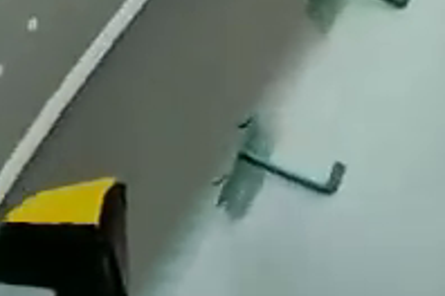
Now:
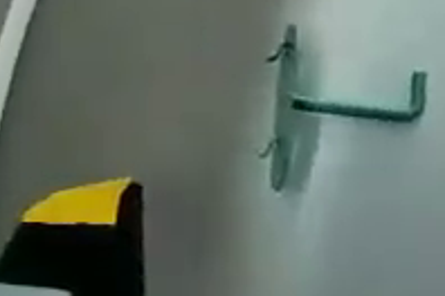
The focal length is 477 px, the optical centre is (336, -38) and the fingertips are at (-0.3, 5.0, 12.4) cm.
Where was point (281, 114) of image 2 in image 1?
[237, 161]
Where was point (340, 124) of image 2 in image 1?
[277, 182]
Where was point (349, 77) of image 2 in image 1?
[290, 154]
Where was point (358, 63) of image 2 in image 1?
[300, 147]
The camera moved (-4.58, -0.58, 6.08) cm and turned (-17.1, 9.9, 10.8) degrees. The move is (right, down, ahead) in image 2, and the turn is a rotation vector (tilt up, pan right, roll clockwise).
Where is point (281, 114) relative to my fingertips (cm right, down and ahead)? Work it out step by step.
Match in image 1: (237, 161)
Lens distortion: large, but it mostly cancels out here
With the camera's turn undone = (237, 161) rotated by (17.1, -9.9, -10.8) degrees = (184, 35)
Parallax in x = 184 - 281 = -97 px
Pixels from centre = 184 - 336 = -152 px
Depth = (focal length · move right - pixels from centre · move ahead) / parallax = (477 · (-4.58) - (-152) · 6.08) / (-97) = (-2184.66 - (-924.16)) / (-97) = -1260.5 / (-97) = 13.0 cm
Right of the camera ≈ -1.6 cm
Down from the camera ≈ 4.3 cm
Offset = (right, down, depth) - fingertips = (-1.6, 4.3, 13.0) - (-0.3, 5.0, 12.4) = (-1.3, -0.7, 0.6) cm
Between the fingers? maybe
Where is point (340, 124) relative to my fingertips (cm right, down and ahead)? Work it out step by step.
Match in image 1: (277, 182)
Lens distortion: large, but it mostly cancels out here
With the camera's turn undone = (277, 182) rotated by (17.1, -9.9, -10.8) degrees = (227, 44)
Parallax in x = 227 - 340 = -113 px
Pixels from centre = 227 - 336 = -109 px
Depth = (focal length · move right - pixels from centre · move ahead) / parallax = (477 · (-4.58) - (-109) · 6.08) / (-113) = (-2184.66 - (-662.72)) / (-113) = -1521.94 / (-113) = 13.5 cm
Right of the camera ≈ 0.1 cm
Down from the camera ≈ 4.8 cm
Offset = (right, down, depth) - fingertips = (0.1, 4.8, 13.5) - (-0.3, 5.0, 12.4) = (0.4, -0.2, 1.1) cm
Between the fingers? maybe
